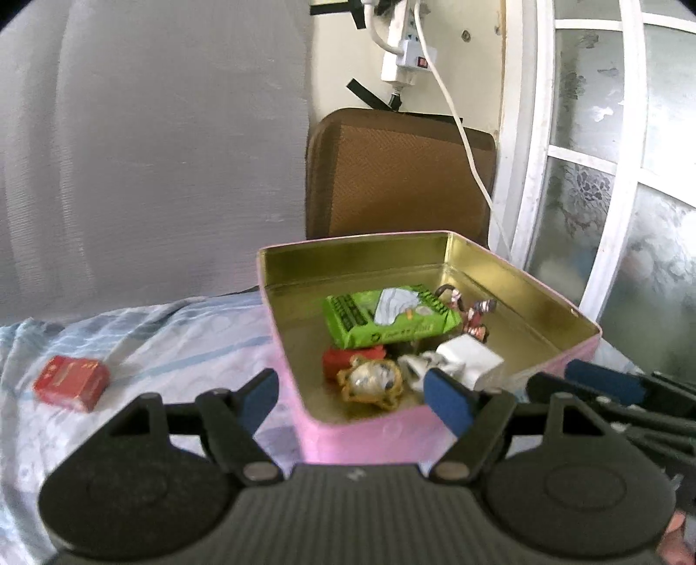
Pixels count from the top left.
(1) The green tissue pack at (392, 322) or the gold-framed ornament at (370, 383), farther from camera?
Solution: the green tissue pack
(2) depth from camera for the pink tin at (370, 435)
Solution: 174 millimetres
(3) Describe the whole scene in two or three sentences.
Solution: A pink-sided container with a gold-coloured inside sits on a pale patterned cloth, holding a green packet, a white block and some small ornaments. A small red box lies on the cloth to the left, and black gripper parts fill the bottom of the view. Behind are a grey covering, a brown chair back, a white cable and a white-framed window.
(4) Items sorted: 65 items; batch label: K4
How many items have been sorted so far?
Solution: 65 items
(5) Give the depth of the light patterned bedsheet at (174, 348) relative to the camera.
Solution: 314 millimetres
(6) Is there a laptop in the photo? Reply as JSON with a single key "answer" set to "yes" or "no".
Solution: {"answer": "no"}
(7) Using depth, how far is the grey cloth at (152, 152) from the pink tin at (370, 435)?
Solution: 405 millimetres
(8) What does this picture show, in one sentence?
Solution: It shows a gripper's view of an open pink and gold box of small objects on a cloth-covered surface, near a window.
